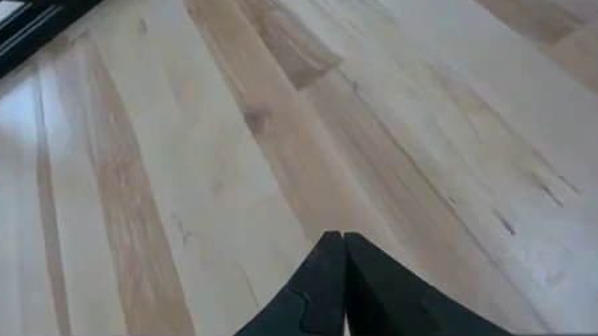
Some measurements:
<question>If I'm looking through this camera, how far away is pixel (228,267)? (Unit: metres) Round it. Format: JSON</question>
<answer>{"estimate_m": 0.27}</answer>
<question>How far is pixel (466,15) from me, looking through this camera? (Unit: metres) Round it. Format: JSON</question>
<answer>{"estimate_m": 0.28}</answer>
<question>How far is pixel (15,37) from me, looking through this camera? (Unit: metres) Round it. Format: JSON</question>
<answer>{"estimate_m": 0.49}</answer>
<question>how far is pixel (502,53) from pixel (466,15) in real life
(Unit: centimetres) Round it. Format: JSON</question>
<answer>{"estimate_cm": 4}</answer>
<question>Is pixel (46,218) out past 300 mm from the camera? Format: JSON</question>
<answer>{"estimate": true}</answer>
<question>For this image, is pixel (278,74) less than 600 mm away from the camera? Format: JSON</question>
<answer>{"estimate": true}</answer>
